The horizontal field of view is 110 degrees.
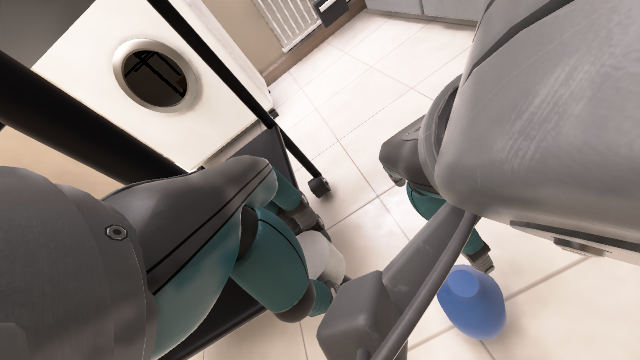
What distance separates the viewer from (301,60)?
2.146m

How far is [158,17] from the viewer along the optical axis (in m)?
1.167

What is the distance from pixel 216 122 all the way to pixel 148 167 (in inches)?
61.27

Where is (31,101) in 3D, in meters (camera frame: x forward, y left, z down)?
(0.133, 0.169, -0.046)

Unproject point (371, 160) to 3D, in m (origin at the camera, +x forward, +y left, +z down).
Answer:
(0.942, -0.213, -0.081)

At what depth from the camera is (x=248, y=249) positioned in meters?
0.085

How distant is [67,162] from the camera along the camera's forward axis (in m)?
2.221

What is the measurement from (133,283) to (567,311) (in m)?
0.694

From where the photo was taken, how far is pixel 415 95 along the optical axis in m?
1.028

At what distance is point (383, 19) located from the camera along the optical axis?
5.552 ft

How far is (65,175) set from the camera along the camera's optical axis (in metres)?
2.288

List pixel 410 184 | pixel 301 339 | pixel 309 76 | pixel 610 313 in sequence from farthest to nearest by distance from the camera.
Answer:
1. pixel 309 76
2. pixel 301 339
3. pixel 610 313
4. pixel 410 184

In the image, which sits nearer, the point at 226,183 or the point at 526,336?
the point at 226,183

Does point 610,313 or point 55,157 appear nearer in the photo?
point 610,313

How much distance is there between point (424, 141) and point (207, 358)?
106.7 cm

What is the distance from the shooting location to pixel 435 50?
3.743ft

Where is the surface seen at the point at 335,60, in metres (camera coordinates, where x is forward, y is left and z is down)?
(1.726, -0.118, -0.907)

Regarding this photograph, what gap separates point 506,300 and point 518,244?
134mm

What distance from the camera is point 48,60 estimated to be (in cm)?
115.0

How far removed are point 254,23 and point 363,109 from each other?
4.911 ft

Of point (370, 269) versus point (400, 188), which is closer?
point (370, 269)

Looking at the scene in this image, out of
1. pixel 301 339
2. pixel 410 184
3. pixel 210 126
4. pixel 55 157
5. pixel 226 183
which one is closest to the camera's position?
pixel 226 183

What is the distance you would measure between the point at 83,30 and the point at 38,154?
1825 millimetres
